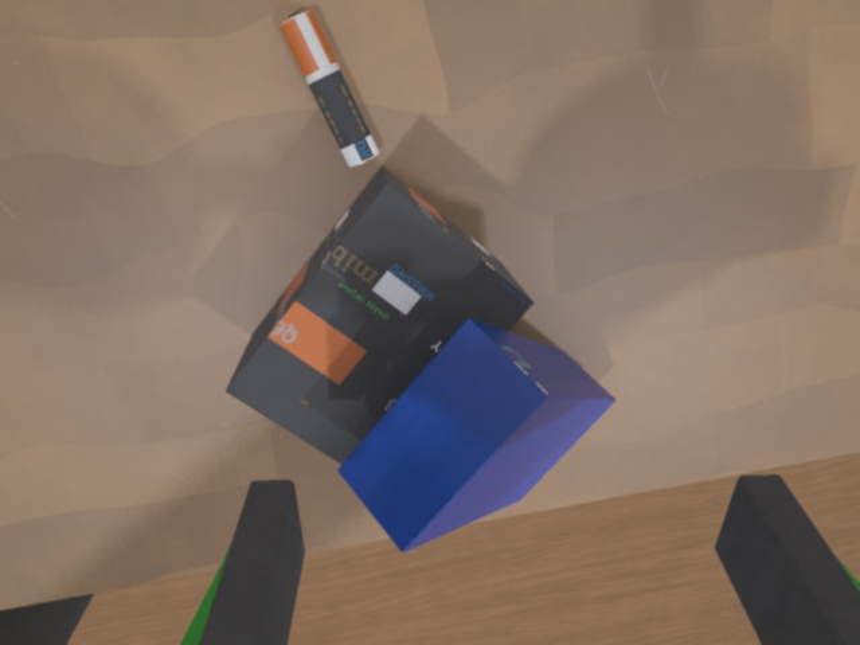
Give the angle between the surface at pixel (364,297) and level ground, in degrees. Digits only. 0
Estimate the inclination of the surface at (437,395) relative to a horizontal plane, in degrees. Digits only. 41
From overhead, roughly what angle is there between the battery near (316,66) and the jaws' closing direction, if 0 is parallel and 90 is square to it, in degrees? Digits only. 66
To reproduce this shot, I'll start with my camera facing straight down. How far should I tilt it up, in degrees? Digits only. 20
